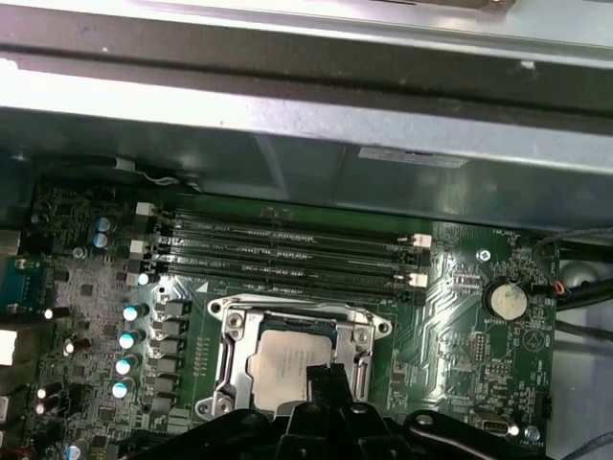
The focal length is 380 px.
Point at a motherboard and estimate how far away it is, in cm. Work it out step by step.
Position in the image: (147, 285)
Edge pixels: (30, 320), (552, 344)
Size in the image = sqrt((552 - 30)^2 + (344 - 320)^2) = 523 px
Real size ≈ 28.8 cm
Depth = focal length * real size / size in the image = 380 * 28.8 / 523 = 20.9 cm
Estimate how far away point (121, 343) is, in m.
0.204
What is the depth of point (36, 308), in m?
0.213
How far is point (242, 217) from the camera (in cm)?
21.5
